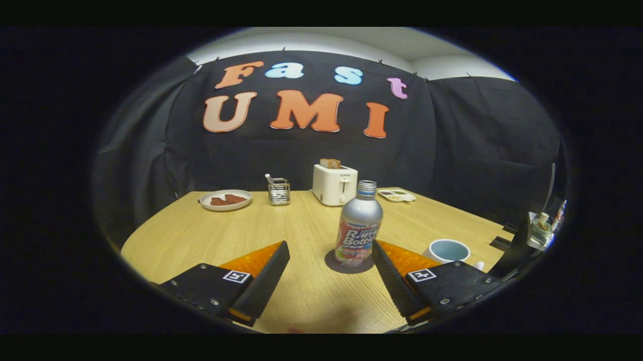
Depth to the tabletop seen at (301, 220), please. 41.1 cm
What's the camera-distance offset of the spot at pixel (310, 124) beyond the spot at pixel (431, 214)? 16.3 cm
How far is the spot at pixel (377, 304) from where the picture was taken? 15.8 cm
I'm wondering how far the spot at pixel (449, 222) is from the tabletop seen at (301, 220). 46.3 cm
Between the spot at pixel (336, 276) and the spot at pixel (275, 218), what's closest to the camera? the spot at pixel (336, 276)
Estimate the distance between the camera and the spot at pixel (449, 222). 40.9 cm
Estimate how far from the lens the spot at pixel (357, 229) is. 21.6 cm
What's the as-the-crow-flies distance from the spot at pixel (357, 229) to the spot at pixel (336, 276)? 9.6 cm
